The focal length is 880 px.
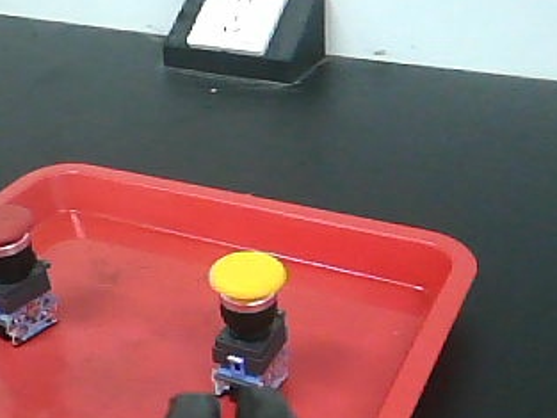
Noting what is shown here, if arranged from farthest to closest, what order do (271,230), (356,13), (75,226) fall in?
1. (356,13)
2. (75,226)
3. (271,230)

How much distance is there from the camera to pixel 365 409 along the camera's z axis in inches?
18.23

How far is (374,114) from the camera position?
0.801m

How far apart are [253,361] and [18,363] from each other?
0.145m

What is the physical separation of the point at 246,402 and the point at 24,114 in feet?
2.471

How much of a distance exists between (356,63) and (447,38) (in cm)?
9.3

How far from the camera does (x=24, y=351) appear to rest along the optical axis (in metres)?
0.507

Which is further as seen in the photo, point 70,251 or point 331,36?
point 331,36

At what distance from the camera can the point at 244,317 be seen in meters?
0.439

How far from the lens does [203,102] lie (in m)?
0.840

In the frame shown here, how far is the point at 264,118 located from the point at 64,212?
0.229m

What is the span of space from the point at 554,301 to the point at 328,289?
0.447ft

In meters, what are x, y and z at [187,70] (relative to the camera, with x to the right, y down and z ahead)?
(-0.093, -0.143, 0.910)

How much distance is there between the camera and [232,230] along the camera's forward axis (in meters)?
0.602

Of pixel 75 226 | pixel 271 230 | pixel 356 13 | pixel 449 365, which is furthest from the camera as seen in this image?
pixel 356 13

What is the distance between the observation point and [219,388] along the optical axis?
1.532ft

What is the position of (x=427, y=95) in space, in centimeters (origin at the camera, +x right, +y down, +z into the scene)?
(13.9, -10.6, 83.7)

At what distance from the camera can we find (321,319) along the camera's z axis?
1.738ft

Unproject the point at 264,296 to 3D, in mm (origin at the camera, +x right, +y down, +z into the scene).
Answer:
(-7, 43, 428)

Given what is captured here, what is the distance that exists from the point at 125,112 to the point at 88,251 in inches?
9.80

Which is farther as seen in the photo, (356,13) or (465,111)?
(356,13)

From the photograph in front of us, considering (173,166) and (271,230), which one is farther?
(173,166)

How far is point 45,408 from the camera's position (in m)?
0.464
